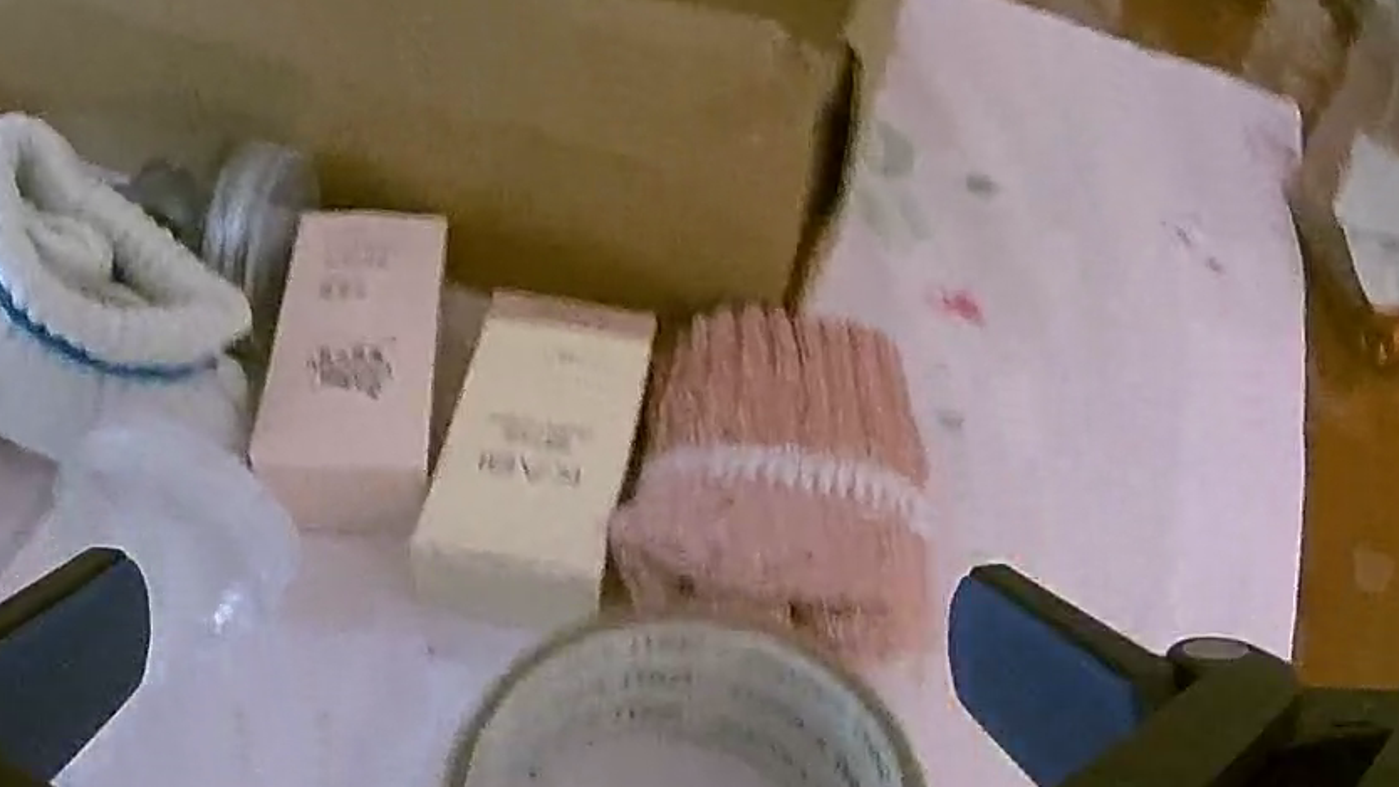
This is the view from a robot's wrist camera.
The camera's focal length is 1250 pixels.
(1) i wonder if the box at [339, 433] is wider than 0.09 m
Answer yes or no.
Solution: no
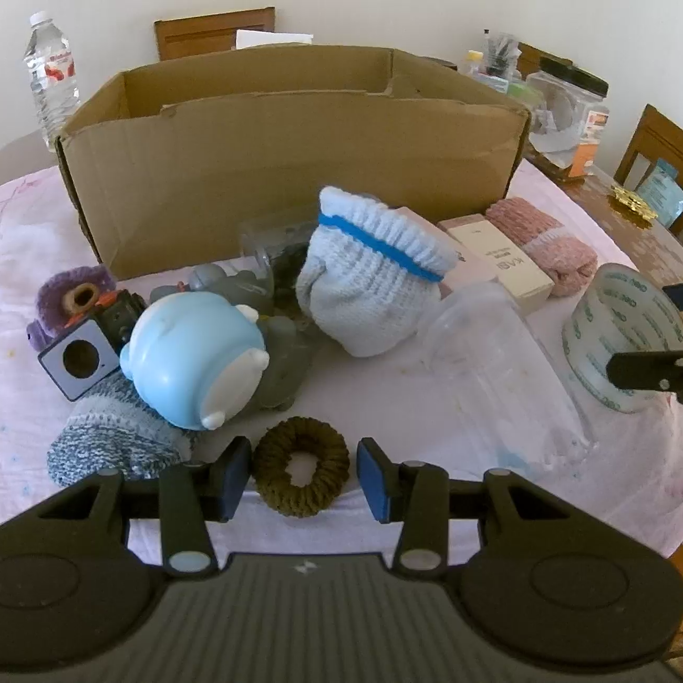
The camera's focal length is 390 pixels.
(2) i wonder if the dark brown hair scrunchie is wider than 0.07 m
Answer yes or no.
Solution: no
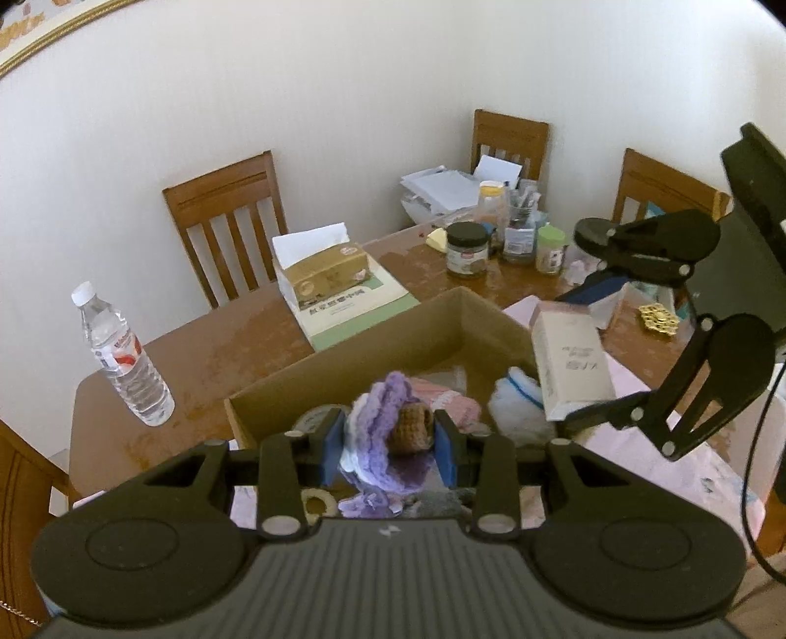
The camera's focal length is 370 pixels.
(3) i wonder if the cardboard box at [339, 267] is wider than 0.03 m
Answer yes or no.
Solution: yes
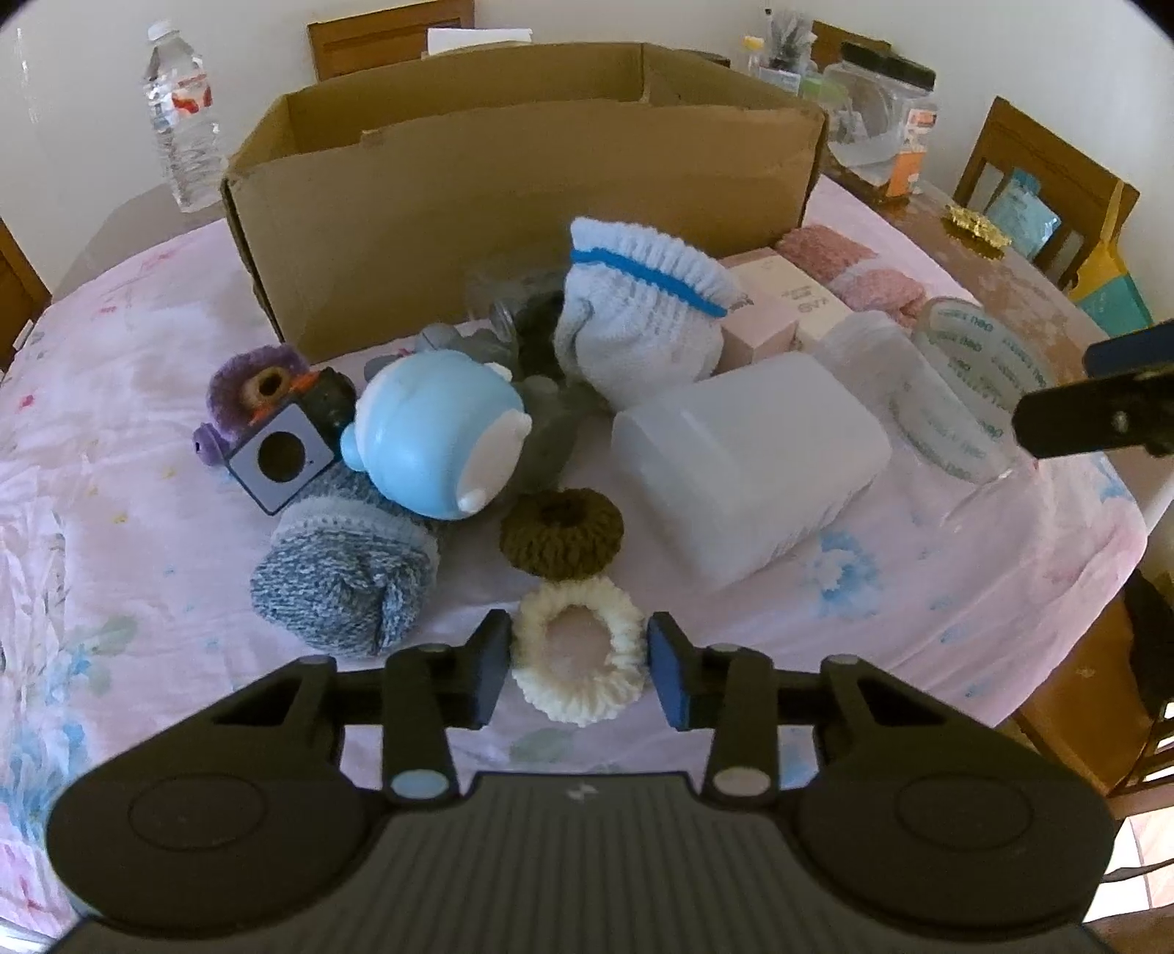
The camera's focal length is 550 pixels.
(4) i wonder if the blue-and-white toy is wider than 0.035 m
Answer yes or no.
Solution: yes
